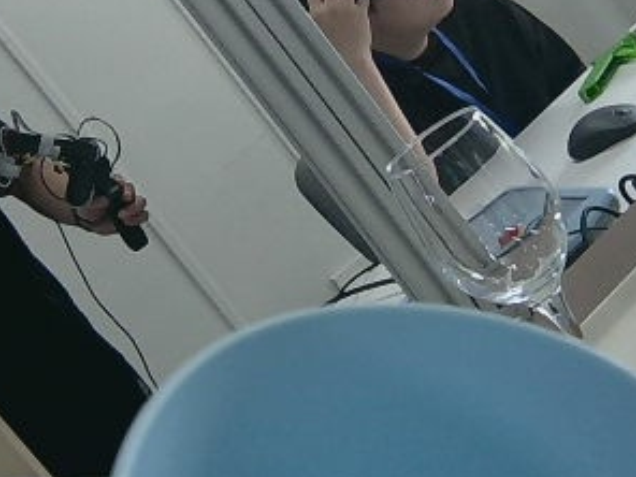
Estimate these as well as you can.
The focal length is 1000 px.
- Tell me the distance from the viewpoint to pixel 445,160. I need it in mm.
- Maybe 515 mm.
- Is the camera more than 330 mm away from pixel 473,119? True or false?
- true
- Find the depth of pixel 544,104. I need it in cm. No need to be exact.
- Roughly 168 cm.
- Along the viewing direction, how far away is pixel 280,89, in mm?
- Pixel 280,89 sits about 693 mm away.
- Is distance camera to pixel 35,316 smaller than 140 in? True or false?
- true
